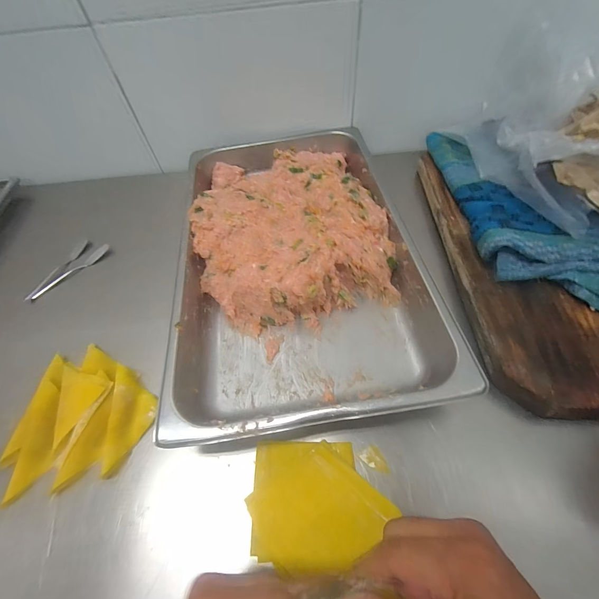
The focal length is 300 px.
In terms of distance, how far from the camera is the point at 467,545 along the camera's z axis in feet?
0.535

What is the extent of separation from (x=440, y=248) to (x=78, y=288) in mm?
606

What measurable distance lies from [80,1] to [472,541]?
74.5 centimetres

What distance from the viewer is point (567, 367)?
1.037 ft

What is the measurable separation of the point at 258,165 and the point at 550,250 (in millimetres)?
510

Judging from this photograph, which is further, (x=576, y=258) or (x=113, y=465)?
(x=576, y=258)

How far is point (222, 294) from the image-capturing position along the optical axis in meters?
0.409

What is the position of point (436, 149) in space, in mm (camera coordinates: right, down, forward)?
(240, -265, 534)

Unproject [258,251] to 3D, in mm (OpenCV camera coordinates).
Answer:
(-55, -64, 405)

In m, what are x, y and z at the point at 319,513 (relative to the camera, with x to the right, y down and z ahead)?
(0.019, 0.204, 0.289)

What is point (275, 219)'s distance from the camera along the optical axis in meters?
0.438

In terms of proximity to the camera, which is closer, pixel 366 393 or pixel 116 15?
pixel 366 393

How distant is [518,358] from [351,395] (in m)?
0.183

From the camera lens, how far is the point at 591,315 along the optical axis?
351 millimetres

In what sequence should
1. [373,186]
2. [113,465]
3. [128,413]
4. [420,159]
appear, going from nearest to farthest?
[113,465], [128,413], [373,186], [420,159]

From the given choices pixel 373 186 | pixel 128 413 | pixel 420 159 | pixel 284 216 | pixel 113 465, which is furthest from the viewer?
pixel 420 159

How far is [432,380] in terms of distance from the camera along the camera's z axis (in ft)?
1.099

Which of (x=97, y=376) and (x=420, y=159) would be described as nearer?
(x=97, y=376)

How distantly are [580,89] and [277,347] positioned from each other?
48.5cm

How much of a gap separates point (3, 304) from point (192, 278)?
0.360 m

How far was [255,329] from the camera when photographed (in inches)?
16.10

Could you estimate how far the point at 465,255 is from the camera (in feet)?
1.360

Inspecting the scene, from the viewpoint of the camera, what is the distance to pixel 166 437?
0.287 m
